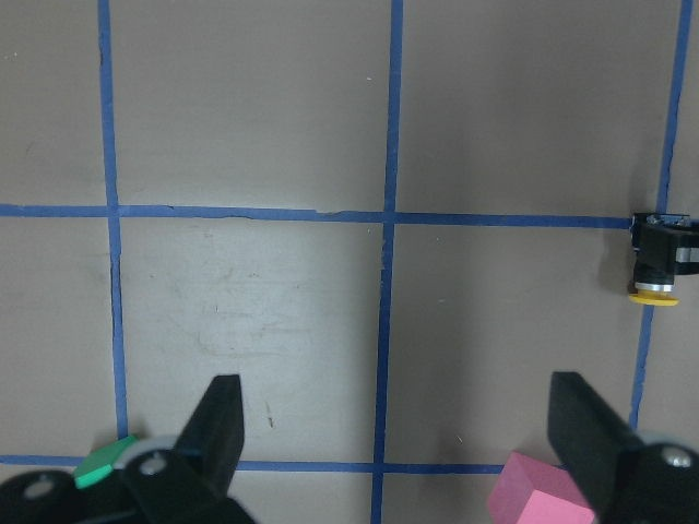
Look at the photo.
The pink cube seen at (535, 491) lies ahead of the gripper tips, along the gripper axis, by 23.3 cm.
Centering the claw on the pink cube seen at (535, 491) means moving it 13.2 cm to the right and 20.7 cm down.
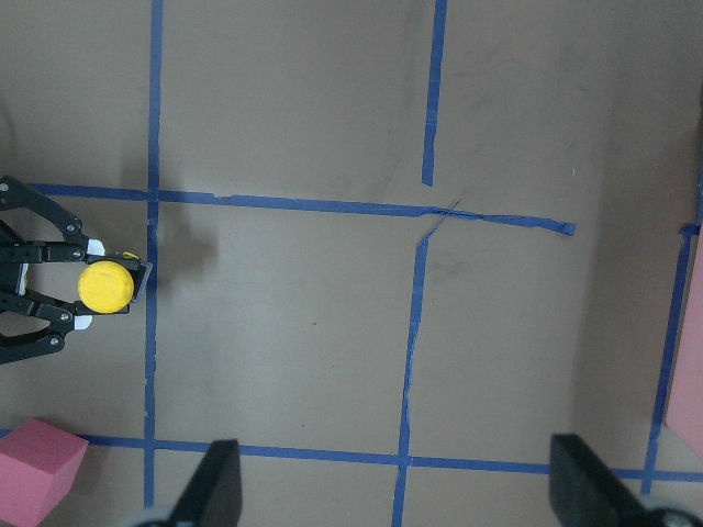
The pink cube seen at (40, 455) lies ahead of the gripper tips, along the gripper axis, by 26.8 cm.
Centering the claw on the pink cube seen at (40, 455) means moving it 28.9 cm to the left and 13.7 cm down.
